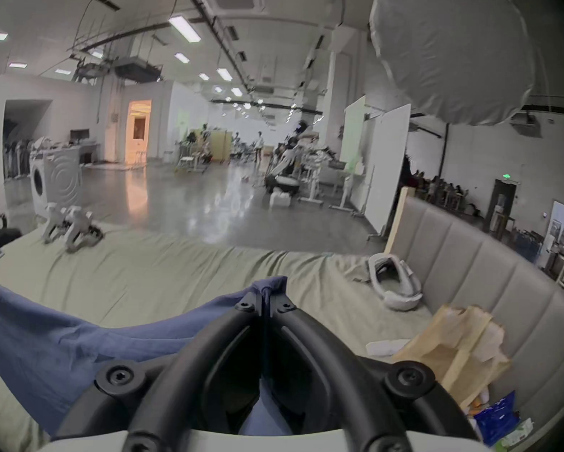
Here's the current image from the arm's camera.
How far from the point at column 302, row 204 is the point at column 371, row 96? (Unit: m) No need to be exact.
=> 4.7 m
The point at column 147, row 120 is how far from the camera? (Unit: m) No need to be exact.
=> 5.4 m
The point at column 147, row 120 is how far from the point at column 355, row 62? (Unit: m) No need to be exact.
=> 7.1 m
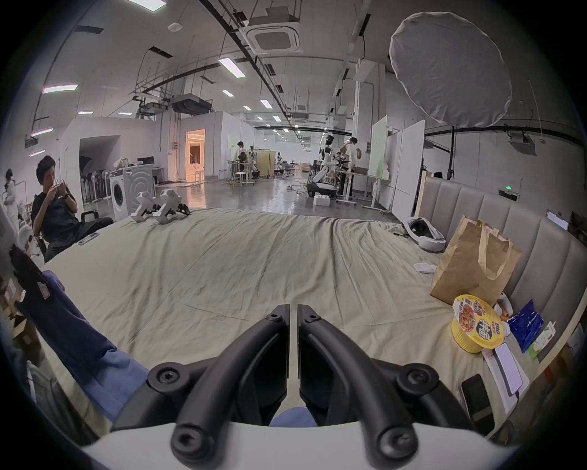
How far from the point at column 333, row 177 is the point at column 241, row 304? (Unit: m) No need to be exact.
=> 4.5 m
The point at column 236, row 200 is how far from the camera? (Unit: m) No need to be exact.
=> 3.7 m
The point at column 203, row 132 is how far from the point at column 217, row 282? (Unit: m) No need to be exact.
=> 7.9 m
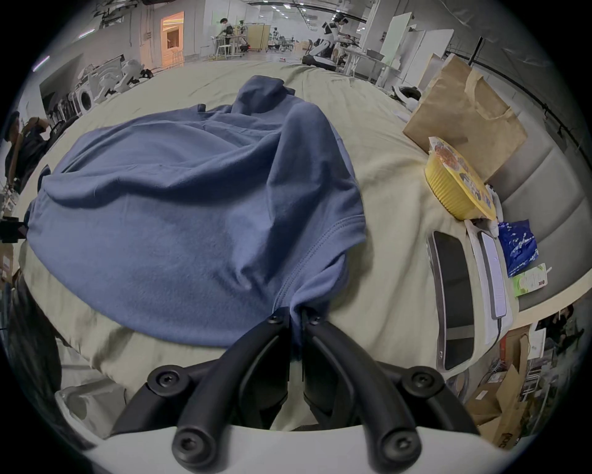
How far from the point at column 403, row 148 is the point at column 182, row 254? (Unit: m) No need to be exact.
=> 0.4 m
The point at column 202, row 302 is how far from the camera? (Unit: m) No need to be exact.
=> 0.1 m
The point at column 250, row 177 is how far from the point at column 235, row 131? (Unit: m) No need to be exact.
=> 0.1 m
